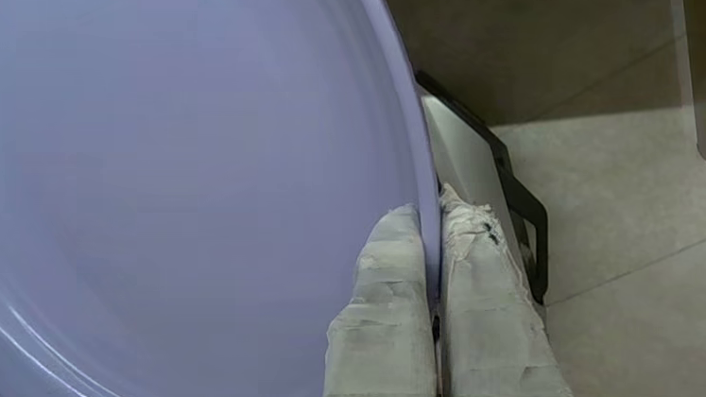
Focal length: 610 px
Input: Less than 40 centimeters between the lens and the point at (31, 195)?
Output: yes
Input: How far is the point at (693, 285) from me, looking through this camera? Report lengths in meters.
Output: Roughly 1.075 meters from the viewpoint.
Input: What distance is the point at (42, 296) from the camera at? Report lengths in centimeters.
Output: Somewhere near 20.9 centimeters.
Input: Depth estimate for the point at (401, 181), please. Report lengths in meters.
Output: The camera is 0.145 meters from the point at (401, 181).
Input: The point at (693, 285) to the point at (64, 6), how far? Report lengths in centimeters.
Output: About 115.6 centimeters, straight-line.
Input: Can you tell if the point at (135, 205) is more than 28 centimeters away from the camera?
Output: no
